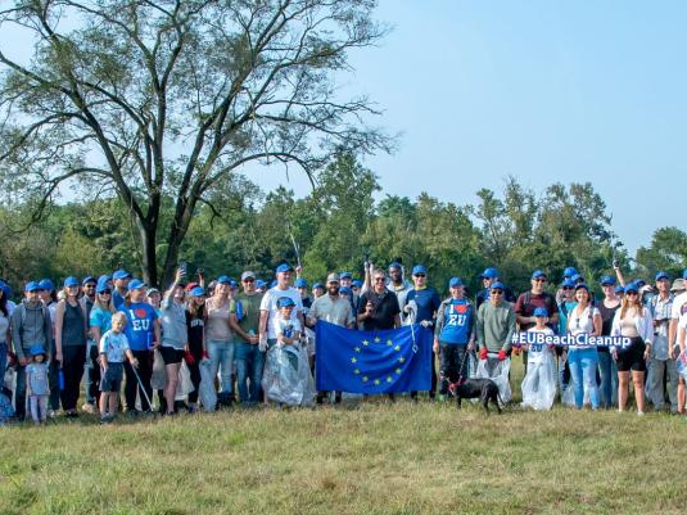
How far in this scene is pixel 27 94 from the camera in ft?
75.7

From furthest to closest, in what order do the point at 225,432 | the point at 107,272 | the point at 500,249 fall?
1. the point at 500,249
2. the point at 107,272
3. the point at 225,432

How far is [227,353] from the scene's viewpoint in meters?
13.6

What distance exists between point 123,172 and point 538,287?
537 inches

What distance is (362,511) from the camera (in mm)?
8233

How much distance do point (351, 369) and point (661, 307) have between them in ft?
14.0

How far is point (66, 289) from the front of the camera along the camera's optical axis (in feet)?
42.7

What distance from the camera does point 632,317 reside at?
12746 mm

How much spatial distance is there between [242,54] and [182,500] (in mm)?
16984

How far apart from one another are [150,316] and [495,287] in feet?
14.7

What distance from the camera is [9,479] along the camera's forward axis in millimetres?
9389

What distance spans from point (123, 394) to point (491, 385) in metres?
5.23

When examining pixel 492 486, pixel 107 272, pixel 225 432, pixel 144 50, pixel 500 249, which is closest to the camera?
pixel 492 486

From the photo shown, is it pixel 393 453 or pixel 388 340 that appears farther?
pixel 388 340

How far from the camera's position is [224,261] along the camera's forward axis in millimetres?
62205

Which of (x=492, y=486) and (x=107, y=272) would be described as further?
(x=107, y=272)

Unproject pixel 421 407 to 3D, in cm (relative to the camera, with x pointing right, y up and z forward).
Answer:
(100, -192, 1303)

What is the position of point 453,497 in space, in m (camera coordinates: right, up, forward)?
(0.92, -2.01, 8.53)

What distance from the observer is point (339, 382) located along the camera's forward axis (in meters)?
14.2

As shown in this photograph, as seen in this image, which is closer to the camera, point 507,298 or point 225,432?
point 225,432

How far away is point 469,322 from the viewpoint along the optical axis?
13.7 metres

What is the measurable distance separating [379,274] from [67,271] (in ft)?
117

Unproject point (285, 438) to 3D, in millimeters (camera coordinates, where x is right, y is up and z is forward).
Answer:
(-630, -1977, 11182)
